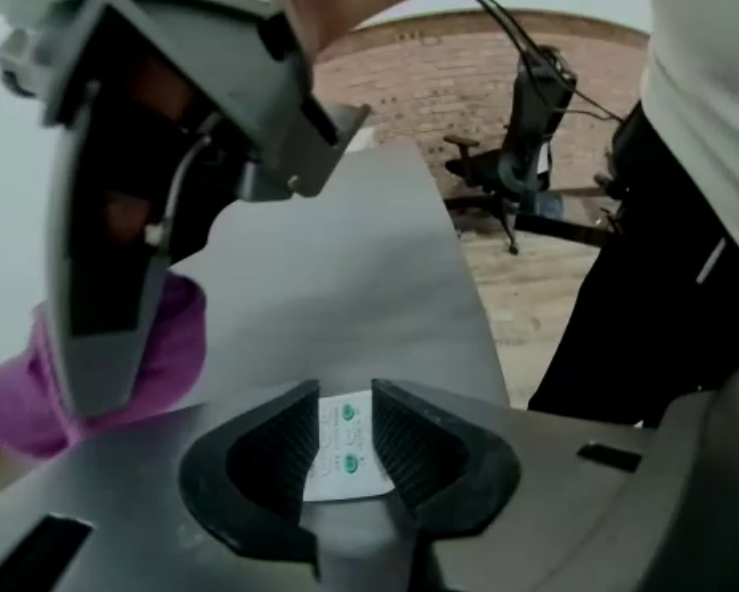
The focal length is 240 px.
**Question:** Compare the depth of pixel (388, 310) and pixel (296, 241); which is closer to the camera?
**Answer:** Pixel (388, 310).

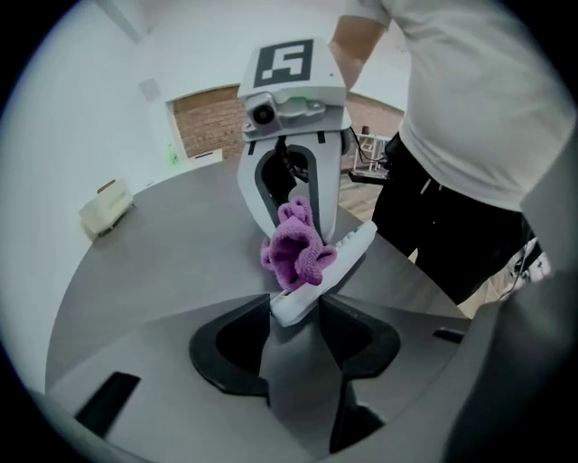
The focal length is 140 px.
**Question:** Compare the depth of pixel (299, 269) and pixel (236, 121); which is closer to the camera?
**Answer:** Pixel (299, 269).

